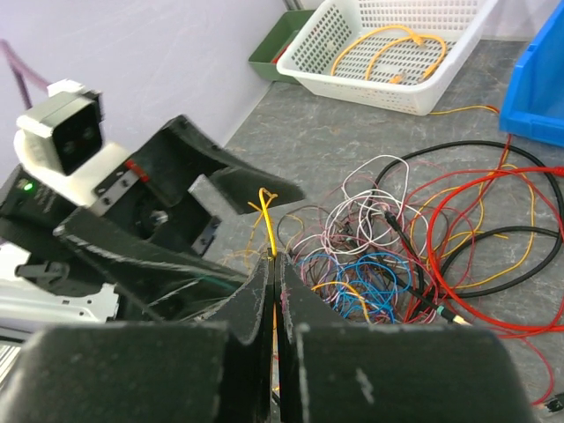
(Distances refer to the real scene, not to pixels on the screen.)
**Distance from the spot at pixel [464, 298] to the spot at pixel [481, 217]?**
Around 12.1 centimeters.

**camera to the spot at pixel [401, 126] distance pls**
About 61.5 centimeters from the camera.

**what is distance of the spot at pixel [352, 190] to the camera**
60.0 centimeters from the camera.

**Identify whichever of the spot at pixel [377, 196] and the spot at pixel [122, 62] lies farther from the camera.**
That's the spot at pixel [122, 62].

**Camera-to-spot at pixel [28, 118] range?**
About 20.8 centimeters.

**The spot at pixel [481, 217] is less than 60 centimeters from camera, true?**
yes

